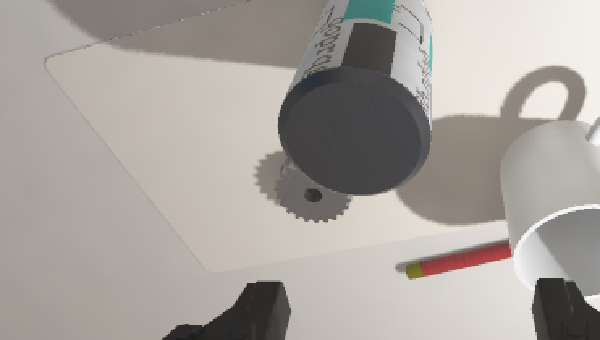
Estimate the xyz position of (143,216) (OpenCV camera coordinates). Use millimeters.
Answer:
(-120, 40, 461)

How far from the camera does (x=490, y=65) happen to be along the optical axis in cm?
31.1

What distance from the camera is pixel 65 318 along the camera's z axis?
577 mm

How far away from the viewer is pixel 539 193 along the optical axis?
0.283 m

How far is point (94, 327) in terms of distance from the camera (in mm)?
581

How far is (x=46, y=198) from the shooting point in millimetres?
469

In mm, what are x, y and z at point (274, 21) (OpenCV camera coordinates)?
(-11, -88, 329)

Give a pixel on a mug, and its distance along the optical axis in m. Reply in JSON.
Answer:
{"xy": [570, 182], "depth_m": 0.273}

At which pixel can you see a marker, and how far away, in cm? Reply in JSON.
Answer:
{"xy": [458, 261], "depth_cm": 40.7}

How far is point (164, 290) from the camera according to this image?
521 mm

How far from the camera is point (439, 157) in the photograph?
362 mm

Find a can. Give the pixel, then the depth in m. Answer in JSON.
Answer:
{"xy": [363, 91], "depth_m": 0.205}

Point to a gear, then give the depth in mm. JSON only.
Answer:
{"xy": [308, 198], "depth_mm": 391}

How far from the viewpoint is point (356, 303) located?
48.3cm
